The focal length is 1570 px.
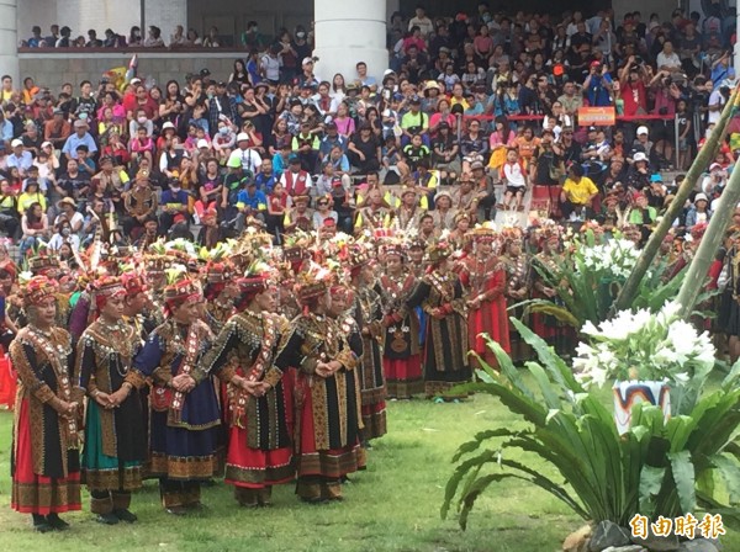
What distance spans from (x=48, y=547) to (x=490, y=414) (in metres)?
6.38

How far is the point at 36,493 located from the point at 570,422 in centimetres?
392

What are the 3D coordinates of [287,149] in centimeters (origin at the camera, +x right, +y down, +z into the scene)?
(-139, -214, 2662)

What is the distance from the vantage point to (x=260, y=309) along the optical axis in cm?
1212

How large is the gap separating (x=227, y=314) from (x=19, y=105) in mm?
17430

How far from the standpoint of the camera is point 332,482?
12.4 metres

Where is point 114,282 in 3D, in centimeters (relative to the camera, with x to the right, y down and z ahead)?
(-189, 5, 1162)

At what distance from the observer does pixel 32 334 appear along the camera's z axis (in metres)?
11.3

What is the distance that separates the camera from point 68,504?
1134 cm

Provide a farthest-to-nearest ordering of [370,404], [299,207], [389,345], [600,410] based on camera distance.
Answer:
[299,207] → [389,345] → [370,404] → [600,410]

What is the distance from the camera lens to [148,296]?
1242 cm

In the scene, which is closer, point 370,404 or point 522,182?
point 370,404

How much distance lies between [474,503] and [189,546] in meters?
2.23

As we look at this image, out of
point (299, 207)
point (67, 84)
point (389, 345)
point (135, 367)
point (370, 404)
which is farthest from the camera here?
point (67, 84)

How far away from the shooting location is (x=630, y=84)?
2816 cm

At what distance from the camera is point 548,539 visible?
1105 cm

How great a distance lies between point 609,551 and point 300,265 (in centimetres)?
490

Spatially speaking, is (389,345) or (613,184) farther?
(613,184)

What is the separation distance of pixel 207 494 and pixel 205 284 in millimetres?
1725

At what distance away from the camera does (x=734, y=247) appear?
1923 cm

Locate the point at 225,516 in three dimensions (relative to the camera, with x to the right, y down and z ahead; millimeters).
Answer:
(-1092, 1818, 11859)

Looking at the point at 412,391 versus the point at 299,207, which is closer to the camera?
the point at 412,391

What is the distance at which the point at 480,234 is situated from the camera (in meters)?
18.5
